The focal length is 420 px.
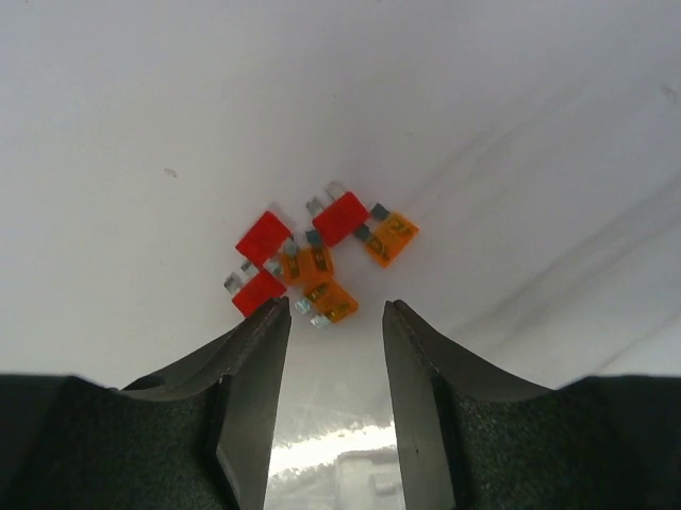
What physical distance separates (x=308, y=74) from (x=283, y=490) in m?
0.16

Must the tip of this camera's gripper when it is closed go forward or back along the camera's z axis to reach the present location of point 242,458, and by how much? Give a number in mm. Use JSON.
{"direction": "back", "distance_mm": 70}

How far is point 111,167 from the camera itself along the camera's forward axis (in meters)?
0.16

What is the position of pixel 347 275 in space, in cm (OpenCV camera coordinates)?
(0.1, 0.7, 15.8)

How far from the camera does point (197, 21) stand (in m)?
0.15

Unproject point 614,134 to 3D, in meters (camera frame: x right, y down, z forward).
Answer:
(0.095, -0.043, 0.145)

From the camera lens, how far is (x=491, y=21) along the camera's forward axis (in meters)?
0.14

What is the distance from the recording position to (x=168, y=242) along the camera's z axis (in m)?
0.16

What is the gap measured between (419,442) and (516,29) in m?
0.14

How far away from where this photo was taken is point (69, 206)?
0.525 feet

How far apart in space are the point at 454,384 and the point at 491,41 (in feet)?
0.41

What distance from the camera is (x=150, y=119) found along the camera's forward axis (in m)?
0.15

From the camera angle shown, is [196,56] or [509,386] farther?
[196,56]

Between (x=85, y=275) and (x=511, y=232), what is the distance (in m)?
0.16

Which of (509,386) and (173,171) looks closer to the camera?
(509,386)

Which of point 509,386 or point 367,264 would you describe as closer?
point 509,386

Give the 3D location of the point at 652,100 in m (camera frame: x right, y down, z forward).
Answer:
(0.107, -0.055, 0.143)

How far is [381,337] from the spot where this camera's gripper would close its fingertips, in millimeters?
27

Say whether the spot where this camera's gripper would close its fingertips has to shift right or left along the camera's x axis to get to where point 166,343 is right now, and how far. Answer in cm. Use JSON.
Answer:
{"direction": "left", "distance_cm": 6.5}

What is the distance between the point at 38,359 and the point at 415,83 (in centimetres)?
18.4

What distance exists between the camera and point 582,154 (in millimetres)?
147

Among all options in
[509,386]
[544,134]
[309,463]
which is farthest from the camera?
[309,463]

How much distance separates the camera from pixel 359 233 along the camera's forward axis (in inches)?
6.07

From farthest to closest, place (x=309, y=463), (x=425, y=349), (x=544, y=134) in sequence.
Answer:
(x=309, y=463) → (x=544, y=134) → (x=425, y=349)

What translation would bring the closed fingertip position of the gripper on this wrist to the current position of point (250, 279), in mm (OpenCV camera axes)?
(-30, -9, 11)

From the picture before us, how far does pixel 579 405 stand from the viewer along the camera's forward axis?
0.04 metres

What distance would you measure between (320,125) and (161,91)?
0.197ft
